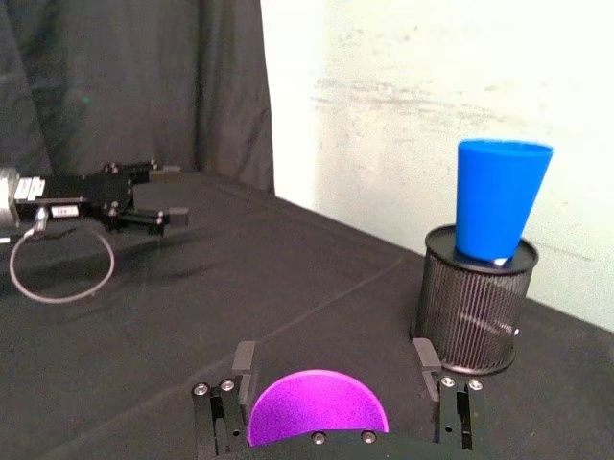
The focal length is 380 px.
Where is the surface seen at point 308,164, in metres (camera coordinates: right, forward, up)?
(0.006, 1.079, 0.189)

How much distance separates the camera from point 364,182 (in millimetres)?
923

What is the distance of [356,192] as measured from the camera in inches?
37.57

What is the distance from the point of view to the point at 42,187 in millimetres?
353

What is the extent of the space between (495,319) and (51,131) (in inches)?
30.80

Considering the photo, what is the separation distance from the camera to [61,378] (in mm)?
299

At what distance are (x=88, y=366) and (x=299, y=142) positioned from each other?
86.7 cm

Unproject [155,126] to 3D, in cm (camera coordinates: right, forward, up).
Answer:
(-32.2, 80.4, 22.4)

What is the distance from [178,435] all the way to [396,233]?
708mm

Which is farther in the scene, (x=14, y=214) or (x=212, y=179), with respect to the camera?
(x=212, y=179)

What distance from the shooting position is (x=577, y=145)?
0.557m

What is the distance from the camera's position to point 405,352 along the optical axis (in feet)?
1.081

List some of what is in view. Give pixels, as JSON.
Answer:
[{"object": "purple cup", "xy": [318, 407]}]

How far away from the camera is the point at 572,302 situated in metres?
0.620

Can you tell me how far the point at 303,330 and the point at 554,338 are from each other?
23.1 cm

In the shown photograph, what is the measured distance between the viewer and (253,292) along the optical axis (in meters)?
0.415

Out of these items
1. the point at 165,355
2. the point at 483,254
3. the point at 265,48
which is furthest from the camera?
the point at 265,48
